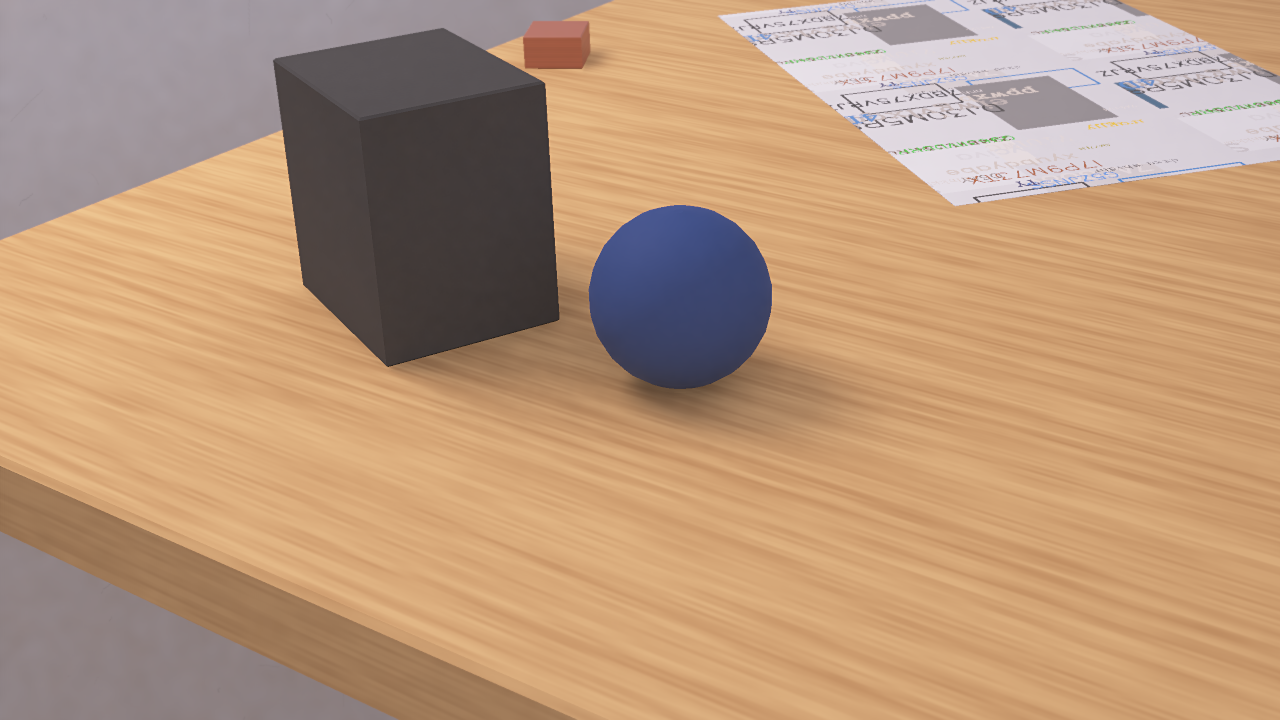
Q1. Give me the depth of the box at (420, 191).
A) 11 in
B) 21 in
A1. B

Q2. How far from the camera would you say pixel (1219, 564) is?
A) 40 in
B) 11 in
C) 26 in
D) 17 in
A2. D

Q3. Tell me the distance from the viewpoint to pixel (357, 217).
A) 12 in
B) 21 in
A3. B

Q4. If I drew a straight line from the block at (556, 45) to the box at (420, 191), how long would it be?
A) 13 in
B) 8 in
A4. A

